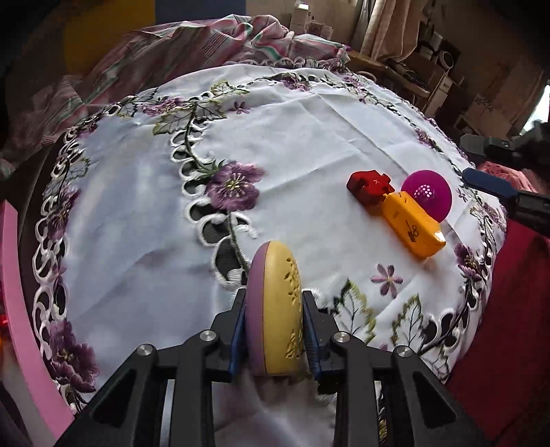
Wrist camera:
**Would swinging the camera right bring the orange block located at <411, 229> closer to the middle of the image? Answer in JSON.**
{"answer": "yes"}

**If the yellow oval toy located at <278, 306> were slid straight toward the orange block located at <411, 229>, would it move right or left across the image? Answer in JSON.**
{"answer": "right"}

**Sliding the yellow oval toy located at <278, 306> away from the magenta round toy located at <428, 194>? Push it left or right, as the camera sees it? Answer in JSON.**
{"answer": "left"}

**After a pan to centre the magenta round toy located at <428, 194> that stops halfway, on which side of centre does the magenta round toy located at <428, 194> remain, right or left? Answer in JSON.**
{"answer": "right"}

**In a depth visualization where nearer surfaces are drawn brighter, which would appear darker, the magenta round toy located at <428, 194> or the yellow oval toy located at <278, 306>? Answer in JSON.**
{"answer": "the magenta round toy"}

